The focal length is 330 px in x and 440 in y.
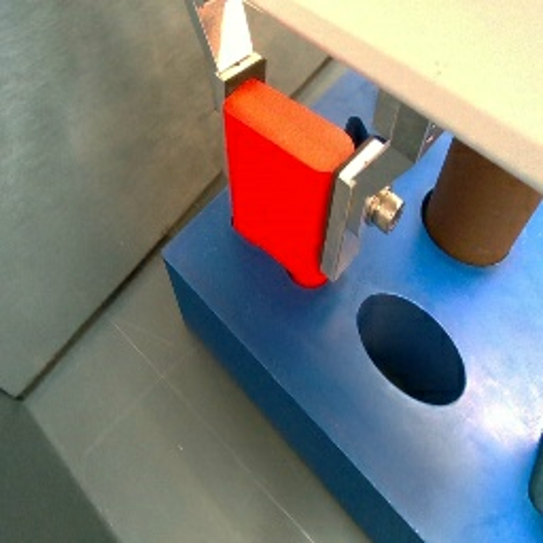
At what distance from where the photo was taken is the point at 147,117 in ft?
0.730

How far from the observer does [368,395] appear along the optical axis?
126 millimetres

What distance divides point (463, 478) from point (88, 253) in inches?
8.05

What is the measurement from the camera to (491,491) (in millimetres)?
109

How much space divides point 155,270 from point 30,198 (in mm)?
75

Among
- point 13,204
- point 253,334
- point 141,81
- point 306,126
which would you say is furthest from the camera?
point 141,81

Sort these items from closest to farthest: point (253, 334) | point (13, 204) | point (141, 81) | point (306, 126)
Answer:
point (306, 126) → point (253, 334) → point (13, 204) → point (141, 81)

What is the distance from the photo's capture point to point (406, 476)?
4.41 inches

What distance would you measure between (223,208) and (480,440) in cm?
13.5

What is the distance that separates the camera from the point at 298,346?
13.7cm

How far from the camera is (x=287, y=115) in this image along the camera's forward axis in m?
0.123

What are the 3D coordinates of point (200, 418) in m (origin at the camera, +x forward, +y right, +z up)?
(0.175, -0.034, -0.058)

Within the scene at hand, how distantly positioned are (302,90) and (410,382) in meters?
0.226

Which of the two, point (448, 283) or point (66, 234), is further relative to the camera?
point (66, 234)

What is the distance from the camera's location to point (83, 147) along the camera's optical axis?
20.0cm

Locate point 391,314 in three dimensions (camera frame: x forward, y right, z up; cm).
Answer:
(15.5, 5.9, -1.4)

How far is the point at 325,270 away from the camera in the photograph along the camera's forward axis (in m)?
0.129

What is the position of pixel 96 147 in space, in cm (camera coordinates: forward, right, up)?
(20.4, -10.4, 5.9)

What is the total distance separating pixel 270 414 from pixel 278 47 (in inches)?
9.43

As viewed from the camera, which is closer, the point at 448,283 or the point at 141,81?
the point at 448,283

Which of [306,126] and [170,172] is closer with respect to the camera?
[306,126]

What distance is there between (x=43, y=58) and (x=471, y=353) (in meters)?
0.247

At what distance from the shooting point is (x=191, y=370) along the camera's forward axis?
0.618ft
